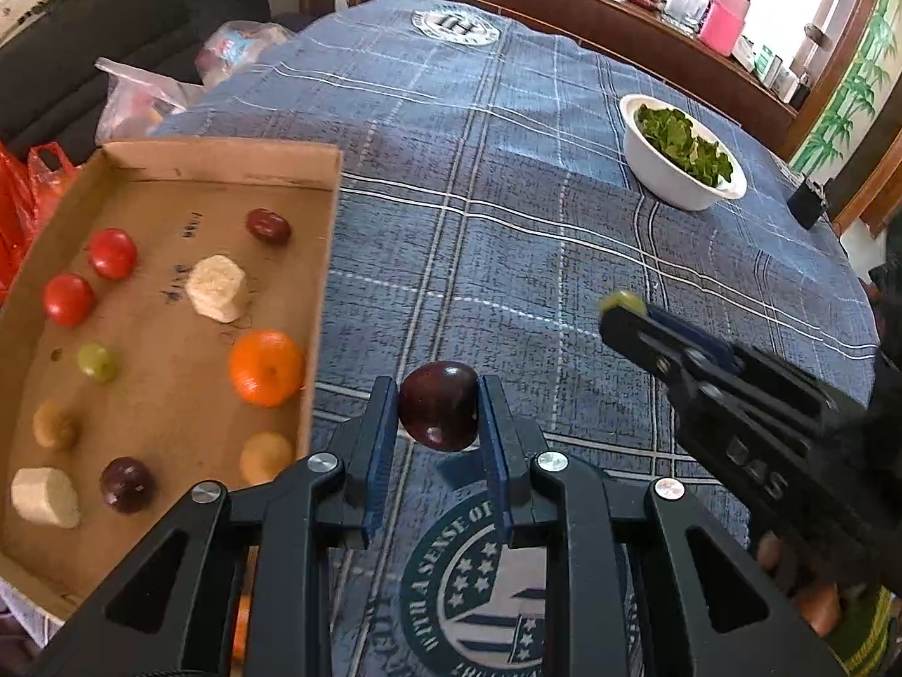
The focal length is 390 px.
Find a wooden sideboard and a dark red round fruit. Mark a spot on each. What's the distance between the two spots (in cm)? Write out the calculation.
Wooden sideboard: at (548, 3), depth ≈ 64.7 cm
Dark red round fruit: at (439, 393), depth ≈ 11.7 cm
Difference across the image ≈ 67.6 cm
Depth difference = 64.7 − 11.7 = 53.0 cm
Distance = √(difference across the image² + depth difference²) = √(67.6² + 53.0²) = 85.9 cm
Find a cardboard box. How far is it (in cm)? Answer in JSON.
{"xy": [170, 410], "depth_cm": 16.1}
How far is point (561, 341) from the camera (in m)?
0.22
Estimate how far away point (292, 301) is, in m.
0.21
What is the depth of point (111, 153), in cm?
21.3
